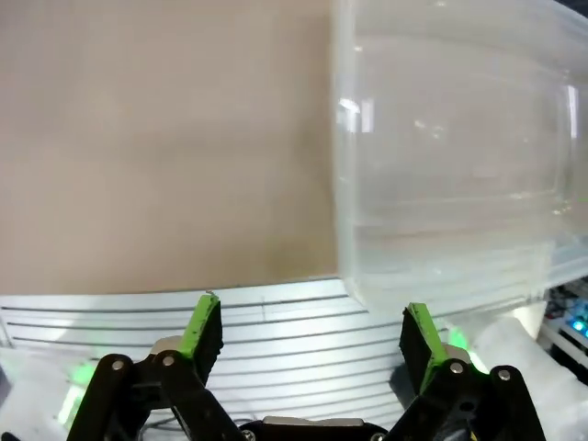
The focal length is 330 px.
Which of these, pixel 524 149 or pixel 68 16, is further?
pixel 524 149

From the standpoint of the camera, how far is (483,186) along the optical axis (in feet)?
0.912

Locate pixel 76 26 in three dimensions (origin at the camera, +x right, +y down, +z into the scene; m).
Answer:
(-0.181, -0.166, 0.199)

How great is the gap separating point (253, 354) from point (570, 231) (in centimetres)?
47.0

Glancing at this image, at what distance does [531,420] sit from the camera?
6.5 cm

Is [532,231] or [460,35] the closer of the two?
[460,35]

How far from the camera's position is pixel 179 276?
0.880 ft

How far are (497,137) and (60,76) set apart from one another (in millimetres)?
393

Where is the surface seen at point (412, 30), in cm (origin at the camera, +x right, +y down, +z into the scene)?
(9.9, -16.2, 23.3)

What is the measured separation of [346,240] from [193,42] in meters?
0.202

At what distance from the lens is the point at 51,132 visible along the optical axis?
0.220m

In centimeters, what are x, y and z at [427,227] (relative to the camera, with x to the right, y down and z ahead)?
(12.0, 0.2, 28.3)

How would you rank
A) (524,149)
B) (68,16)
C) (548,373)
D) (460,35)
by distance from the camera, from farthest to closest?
1. (548,373)
2. (524,149)
3. (460,35)
4. (68,16)

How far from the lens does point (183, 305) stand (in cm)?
43.9

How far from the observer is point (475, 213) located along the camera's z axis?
285 mm

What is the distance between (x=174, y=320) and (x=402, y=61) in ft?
1.398

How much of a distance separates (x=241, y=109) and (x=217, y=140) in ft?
0.096

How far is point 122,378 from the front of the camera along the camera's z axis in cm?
8.7

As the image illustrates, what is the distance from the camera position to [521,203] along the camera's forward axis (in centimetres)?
28.9

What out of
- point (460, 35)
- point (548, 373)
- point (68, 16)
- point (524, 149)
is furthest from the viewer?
point (548, 373)

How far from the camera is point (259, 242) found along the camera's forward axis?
0.880 feet

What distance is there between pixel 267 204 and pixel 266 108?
0.074 metres
